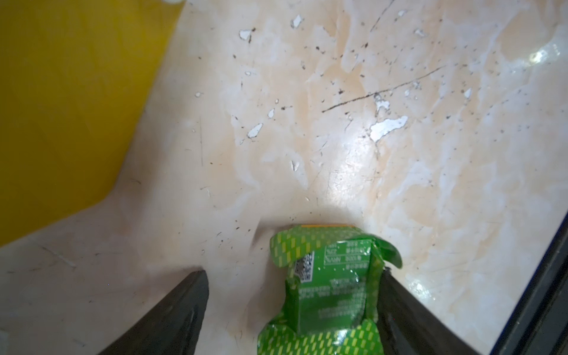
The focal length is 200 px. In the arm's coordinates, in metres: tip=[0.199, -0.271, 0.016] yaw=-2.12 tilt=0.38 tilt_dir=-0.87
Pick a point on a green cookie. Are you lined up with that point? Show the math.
Green cookie: at (331, 292)
Where the gripper would land: (286, 282)
Gap right in the picture ≈ 0.020 m
Gap up in the picture ≈ 0.000 m
Picture right, in the arm's axes = (cos(yaw), sin(yaw)) = (cos(-2.12), sin(-2.12)) = (-0.522, -0.853)
Picture up, in the arm's axes = (-sin(yaw), cos(yaw)) = (0.853, -0.522)
Move = gap right × picture right + gap up × picture up = 0.020 × (-0.522, -0.853) + 0.000 × (0.853, -0.522) = (-0.010, -0.017) m
New position = tip + move = (0.199, -0.271) + (-0.010, -0.017) = (0.189, -0.288) m
Distance to move = √((-0.010)² + (-0.017)²) = 0.01972 m
Lined up (within 0.02 m)? 0.01972 < 0.02, so yes
